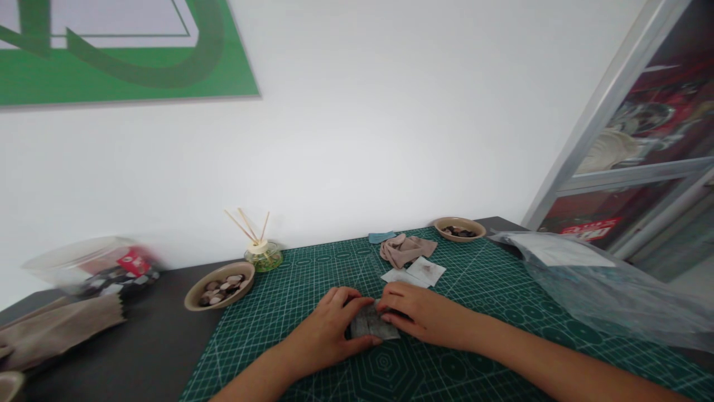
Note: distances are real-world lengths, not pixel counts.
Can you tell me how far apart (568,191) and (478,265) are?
50.0 cm

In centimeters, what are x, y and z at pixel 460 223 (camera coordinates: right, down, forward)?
(27.7, 7.4, 45.2)

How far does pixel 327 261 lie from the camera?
411 millimetres

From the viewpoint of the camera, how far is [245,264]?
36.2cm

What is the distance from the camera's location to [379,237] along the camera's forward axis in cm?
47.6

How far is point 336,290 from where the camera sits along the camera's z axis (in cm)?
29.0

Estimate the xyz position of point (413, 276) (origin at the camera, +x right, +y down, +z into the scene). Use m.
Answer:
(0.118, 0.198, 0.347)

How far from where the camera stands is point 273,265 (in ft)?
1.30

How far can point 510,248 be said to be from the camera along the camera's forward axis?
1.323ft

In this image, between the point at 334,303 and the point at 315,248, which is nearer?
the point at 334,303

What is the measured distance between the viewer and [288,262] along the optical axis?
41.4 cm

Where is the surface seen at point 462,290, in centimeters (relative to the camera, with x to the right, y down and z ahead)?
(19.4, 21.2, 31.1)

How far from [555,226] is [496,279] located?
0.81 metres

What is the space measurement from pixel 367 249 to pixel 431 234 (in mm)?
184

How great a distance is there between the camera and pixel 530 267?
336 millimetres

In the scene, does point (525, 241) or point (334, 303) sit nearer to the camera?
point (334, 303)

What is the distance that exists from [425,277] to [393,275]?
2.40 inches

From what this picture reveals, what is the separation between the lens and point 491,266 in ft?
1.18

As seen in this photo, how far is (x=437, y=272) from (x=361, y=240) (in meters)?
0.20

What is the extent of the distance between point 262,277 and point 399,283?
0.29 metres
